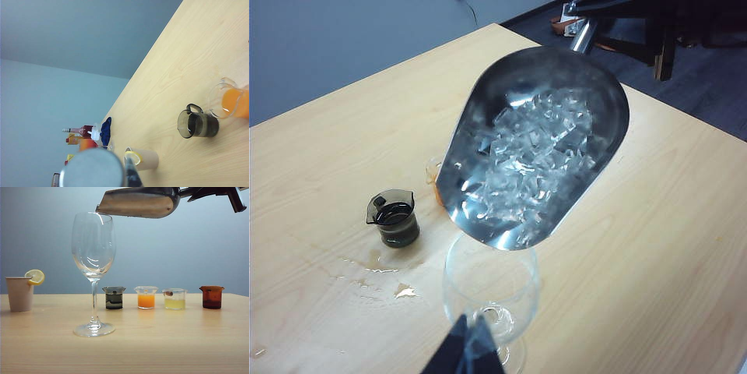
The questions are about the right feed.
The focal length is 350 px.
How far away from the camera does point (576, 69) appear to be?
28.2cm

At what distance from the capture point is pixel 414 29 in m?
2.08

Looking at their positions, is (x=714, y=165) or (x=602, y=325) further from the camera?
(x=714, y=165)

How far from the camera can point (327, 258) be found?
18.70 inches

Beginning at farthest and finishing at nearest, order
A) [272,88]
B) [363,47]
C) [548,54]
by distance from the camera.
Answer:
[363,47] > [272,88] > [548,54]

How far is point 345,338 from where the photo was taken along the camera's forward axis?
408 millimetres

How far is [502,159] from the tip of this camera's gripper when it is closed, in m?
0.18

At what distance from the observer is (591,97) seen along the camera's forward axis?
0.912ft

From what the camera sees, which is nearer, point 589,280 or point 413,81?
point 589,280

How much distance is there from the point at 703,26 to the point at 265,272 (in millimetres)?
559

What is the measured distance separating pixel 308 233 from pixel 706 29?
527 millimetres

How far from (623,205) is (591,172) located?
1.020ft

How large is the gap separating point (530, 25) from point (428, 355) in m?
2.83

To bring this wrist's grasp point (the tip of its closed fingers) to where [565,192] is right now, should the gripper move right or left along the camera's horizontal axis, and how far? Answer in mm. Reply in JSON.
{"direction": "right", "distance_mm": 52}

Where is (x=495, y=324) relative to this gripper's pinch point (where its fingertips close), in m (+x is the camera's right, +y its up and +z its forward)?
(-0.002, -0.124, 0.325)

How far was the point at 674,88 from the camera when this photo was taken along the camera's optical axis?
85.07 inches

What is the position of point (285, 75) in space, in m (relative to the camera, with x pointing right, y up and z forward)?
(-1.033, 0.533, 1.676)

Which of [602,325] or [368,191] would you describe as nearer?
[602,325]

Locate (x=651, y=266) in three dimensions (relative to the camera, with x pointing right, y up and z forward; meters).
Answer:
(0.196, -0.104, 0.473)

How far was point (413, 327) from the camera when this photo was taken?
16.40 inches

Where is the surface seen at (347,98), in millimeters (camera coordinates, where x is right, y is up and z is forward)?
(-317, 180, 715)

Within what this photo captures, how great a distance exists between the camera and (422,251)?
0.48m

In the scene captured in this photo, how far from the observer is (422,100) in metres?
0.71

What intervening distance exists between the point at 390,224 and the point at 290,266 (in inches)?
5.85

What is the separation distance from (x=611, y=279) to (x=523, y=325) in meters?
0.13

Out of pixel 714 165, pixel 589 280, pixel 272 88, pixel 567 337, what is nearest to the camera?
pixel 567 337

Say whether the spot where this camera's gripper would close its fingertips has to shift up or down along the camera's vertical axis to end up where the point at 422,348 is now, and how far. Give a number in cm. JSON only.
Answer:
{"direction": "down", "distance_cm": 14.4}
